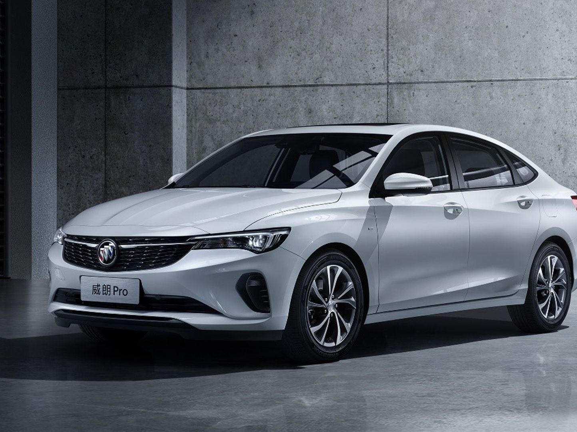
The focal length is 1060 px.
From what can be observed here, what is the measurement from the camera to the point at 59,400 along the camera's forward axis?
18.2ft

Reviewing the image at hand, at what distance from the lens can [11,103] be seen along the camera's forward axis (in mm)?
14867

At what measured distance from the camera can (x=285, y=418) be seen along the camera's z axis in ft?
16.7

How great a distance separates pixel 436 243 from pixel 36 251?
8.61 m

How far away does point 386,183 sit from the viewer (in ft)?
23.5

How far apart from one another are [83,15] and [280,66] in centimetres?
299

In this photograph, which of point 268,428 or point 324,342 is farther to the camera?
point 324,342

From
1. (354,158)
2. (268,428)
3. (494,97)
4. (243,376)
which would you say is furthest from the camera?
(494,97)

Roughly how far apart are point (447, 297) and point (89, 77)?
29.8 ft

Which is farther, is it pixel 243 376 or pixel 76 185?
pixel 76 185

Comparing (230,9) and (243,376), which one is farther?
(230,9)

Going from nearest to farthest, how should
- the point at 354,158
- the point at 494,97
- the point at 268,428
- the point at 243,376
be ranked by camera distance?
the point at 268,428
the point at 243,376
the point at 354,158
the point at 494,97

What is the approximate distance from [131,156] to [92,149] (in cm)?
61

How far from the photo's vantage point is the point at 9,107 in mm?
14844

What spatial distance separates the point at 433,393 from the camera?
18.9 ft

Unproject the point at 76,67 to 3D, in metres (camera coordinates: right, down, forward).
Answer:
(-3.07, -2.16, 15.42)

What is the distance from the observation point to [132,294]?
6.40 m

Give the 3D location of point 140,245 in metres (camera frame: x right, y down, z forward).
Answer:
(-0.90, 0.18, 6.44)

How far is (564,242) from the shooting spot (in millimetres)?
8952

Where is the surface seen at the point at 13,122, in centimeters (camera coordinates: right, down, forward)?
(-383, -130, 1486)

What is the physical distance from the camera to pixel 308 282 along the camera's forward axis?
6612 millimetres

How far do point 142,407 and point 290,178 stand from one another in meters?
2.57

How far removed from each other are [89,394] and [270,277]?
1.31 m
